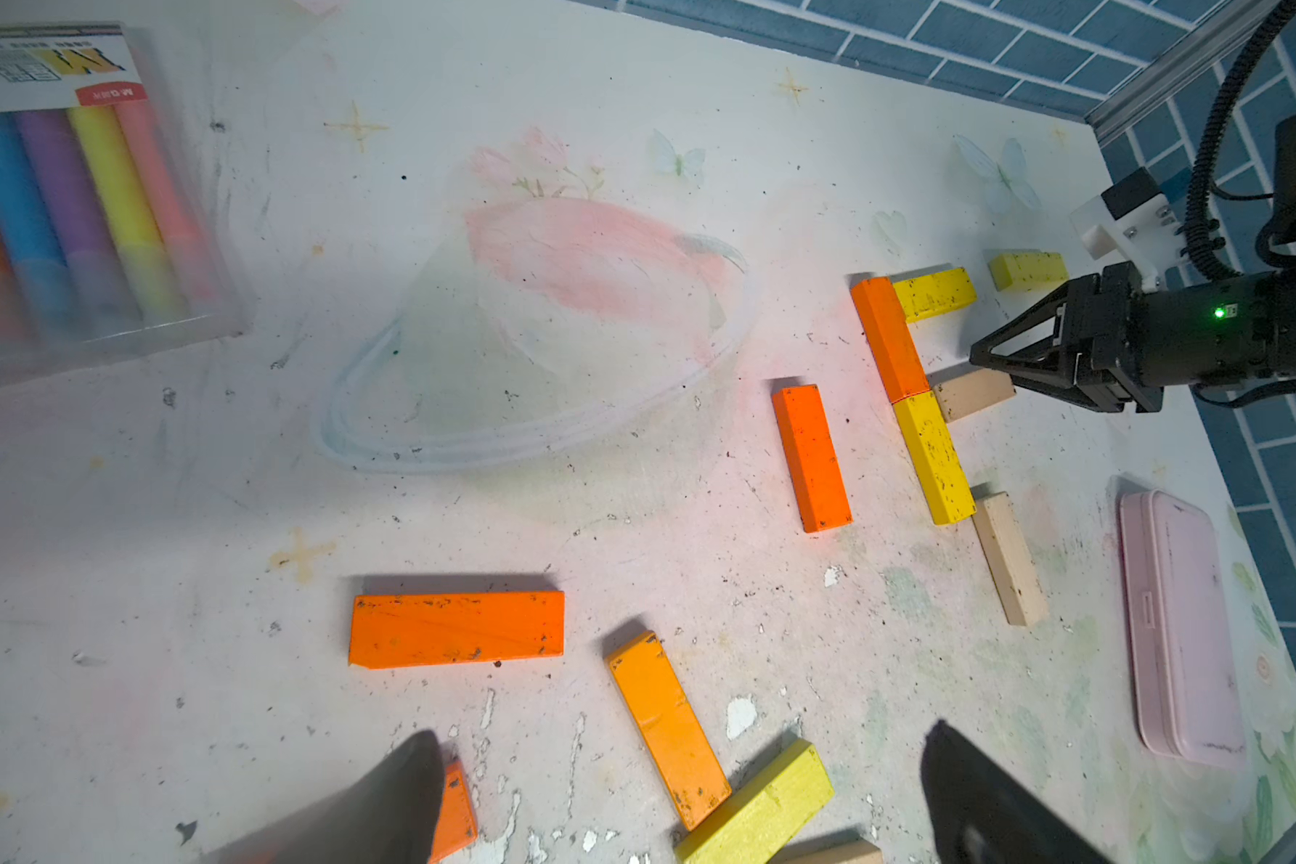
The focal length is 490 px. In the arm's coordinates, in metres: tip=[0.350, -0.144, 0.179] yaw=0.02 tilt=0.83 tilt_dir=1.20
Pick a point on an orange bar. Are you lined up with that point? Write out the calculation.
Orange bar: pixel (409, 629)
Where the gripper would land if lowered straight down: (558, 658)
Error right in the picture ~ -0.066 m
Error up in the picture ~ 0.013 m
Picture right, in the arm's axes = (cos(yaw), sin(yaw)) = (cos(0.02), sin(0.02)) = (1.000, 0.020)
Picture up, in the arm's axes = (-sin(yaw), cos(yaw)) = (-0.020, 1.000)
Move = error right * picture right + error up * picture up = -0.066 * (1.000, 0.020) + 0.013 * (-0.020, 1.000) = (-0.066, 0.012) m
New position = tip + move = (0.350, -0.144) + (-0.066, 0.012) = (0.284, -0.132) m
Distance to move = sqrt((-0.066)**2 + 0.012**2) = 0.067 m
Lined up (within 0.02 m)? 0.067 >= 0.02, so no
